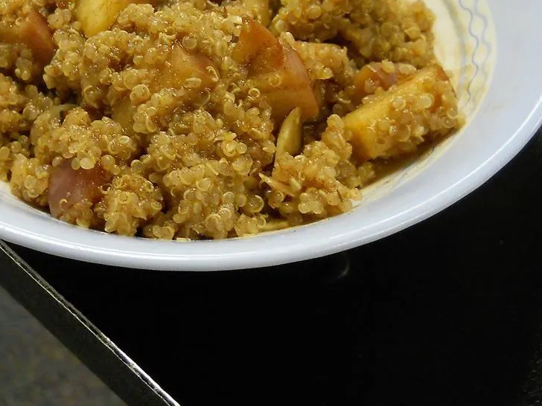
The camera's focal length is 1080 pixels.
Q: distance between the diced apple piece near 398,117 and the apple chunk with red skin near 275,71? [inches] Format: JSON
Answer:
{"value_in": 1.2}
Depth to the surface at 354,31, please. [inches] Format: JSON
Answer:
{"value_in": 11.0}
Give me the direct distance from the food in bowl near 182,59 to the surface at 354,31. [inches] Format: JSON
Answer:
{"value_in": 2.1}
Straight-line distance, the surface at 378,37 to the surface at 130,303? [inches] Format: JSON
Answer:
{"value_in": 3.7}
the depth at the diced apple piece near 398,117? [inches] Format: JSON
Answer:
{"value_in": 10.1}
